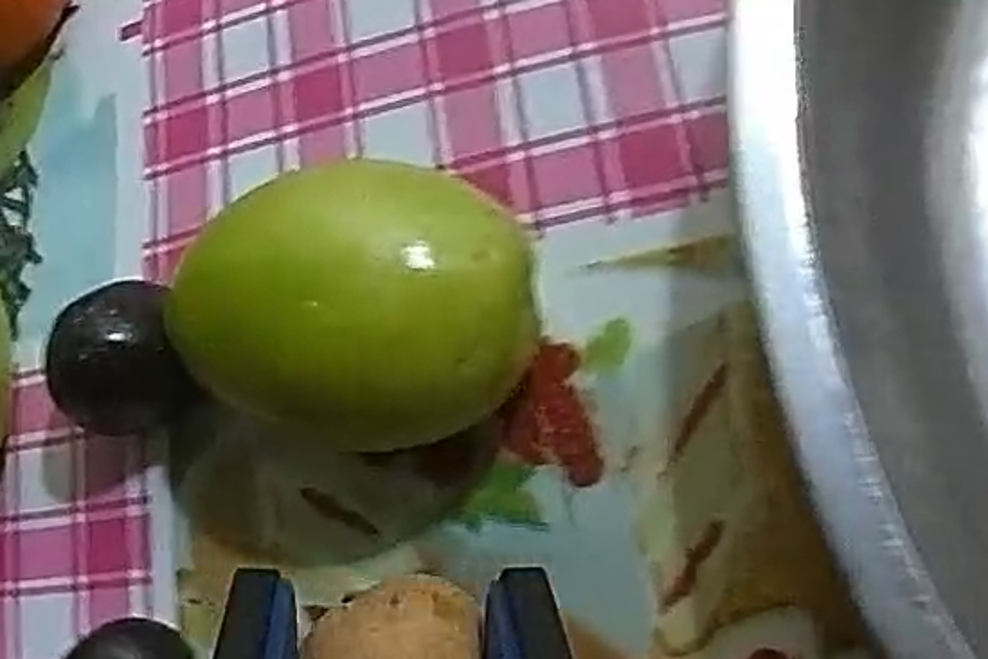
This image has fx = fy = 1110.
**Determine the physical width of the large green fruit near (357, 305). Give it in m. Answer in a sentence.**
The physical width of the large green fruit near (357, 305) comes out to 0.047 metres.

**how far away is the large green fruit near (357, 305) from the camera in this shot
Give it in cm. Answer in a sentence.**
The large green fruit near (357, 305) appears at a camera distance of 13.4 centimetres.

